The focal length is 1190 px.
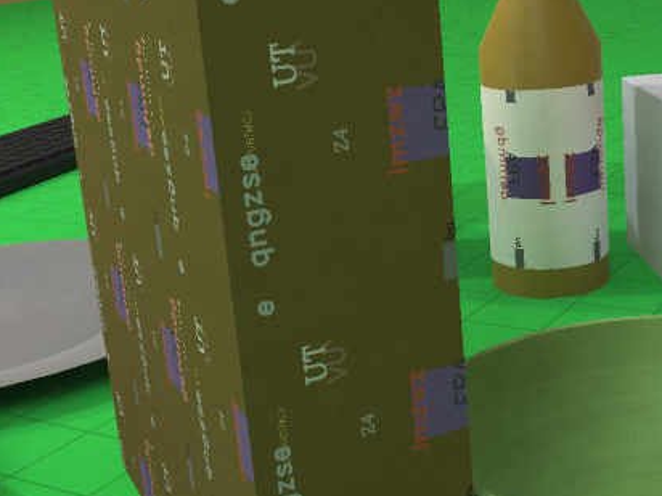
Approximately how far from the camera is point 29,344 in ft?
1.896

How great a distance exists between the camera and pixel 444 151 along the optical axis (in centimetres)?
26.5

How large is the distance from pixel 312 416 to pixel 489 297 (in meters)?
0.332

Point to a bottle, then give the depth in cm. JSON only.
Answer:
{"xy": [543, 129], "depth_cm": 55.5}

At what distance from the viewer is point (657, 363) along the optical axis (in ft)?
1.323

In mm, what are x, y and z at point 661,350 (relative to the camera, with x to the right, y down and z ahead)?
(113, 35, 404)

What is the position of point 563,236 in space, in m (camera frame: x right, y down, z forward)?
(0.112, -0.005, 0.570)

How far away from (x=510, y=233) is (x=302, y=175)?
339 mm

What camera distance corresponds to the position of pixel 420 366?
0.275 meters

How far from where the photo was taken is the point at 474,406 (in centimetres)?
38.0

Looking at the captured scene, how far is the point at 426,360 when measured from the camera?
10.85 inches

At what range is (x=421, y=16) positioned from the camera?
0.256 metres

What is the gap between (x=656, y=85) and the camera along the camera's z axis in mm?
591
